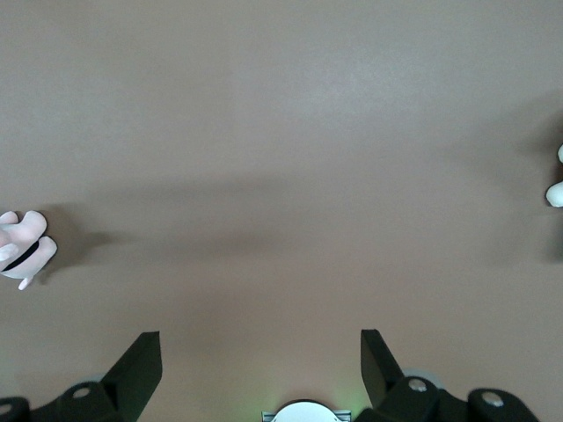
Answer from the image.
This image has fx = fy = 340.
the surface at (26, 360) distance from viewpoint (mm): 698
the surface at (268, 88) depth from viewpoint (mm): 555
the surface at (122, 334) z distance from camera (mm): 675
